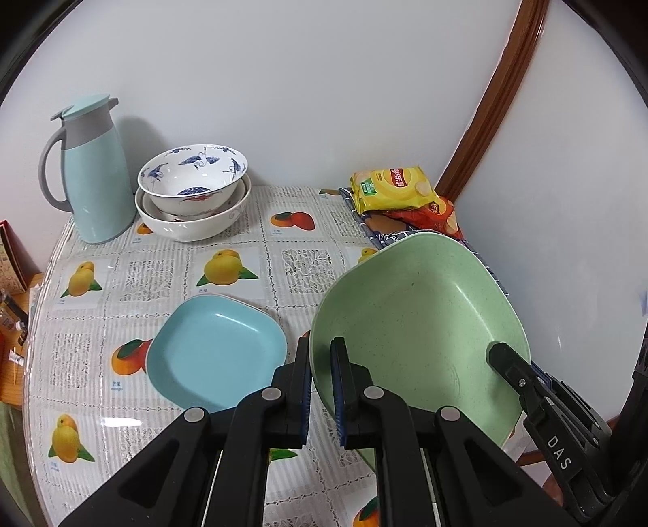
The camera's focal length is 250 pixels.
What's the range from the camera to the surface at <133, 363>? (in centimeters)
About 22.4 cm
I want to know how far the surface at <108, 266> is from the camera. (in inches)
About 11.0 in
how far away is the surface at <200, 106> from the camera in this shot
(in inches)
About 12.7 in
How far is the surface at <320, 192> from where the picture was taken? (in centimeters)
About 53.6 cm
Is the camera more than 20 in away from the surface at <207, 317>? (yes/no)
No
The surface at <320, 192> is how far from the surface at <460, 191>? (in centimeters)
About 44.3 cm
